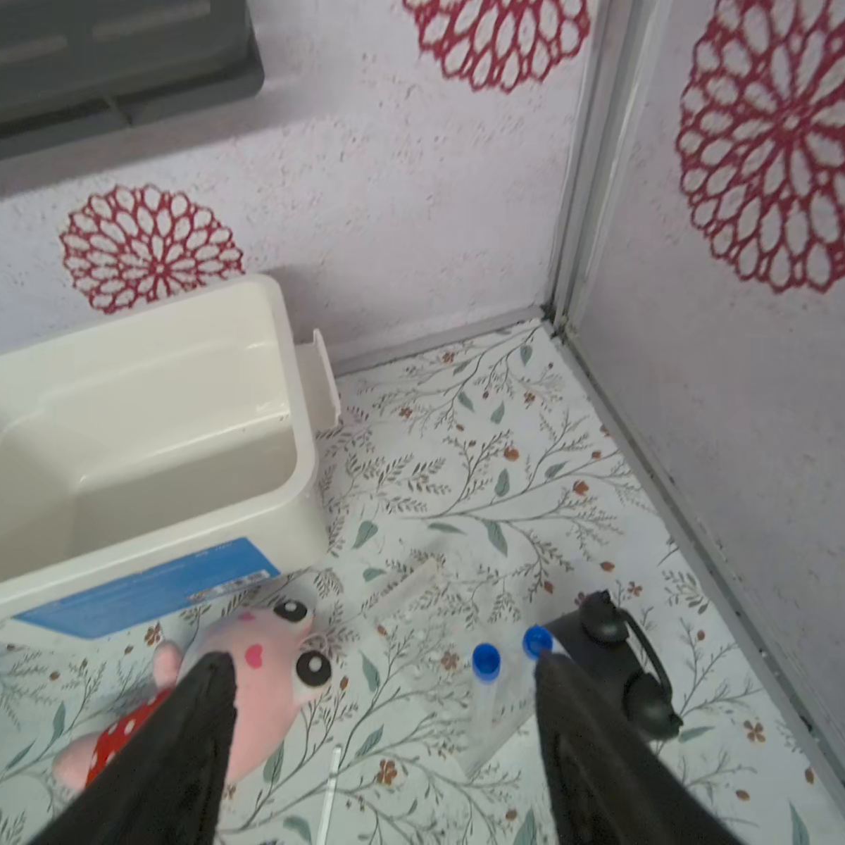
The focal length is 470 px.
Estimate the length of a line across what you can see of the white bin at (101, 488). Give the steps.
True size: about 25.4 cm
Edges: (34, 345), (125, 627)
Size in the image = sqrt((125 - 34)^2 + (627 - 345)^2) = 296 px
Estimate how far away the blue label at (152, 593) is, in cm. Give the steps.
True size: about 18.2 cm
Edges: (47, 628), (264, 556)
Size in the image = sqrt((264 - 47)^2 + (628 - 556)^2) = 229 px
Depth = focal length * true size / size in the image = 470 * 18.2 / 229 = 37.4 cm
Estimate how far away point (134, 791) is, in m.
0.061
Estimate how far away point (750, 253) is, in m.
0.363
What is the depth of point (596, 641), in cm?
32.2
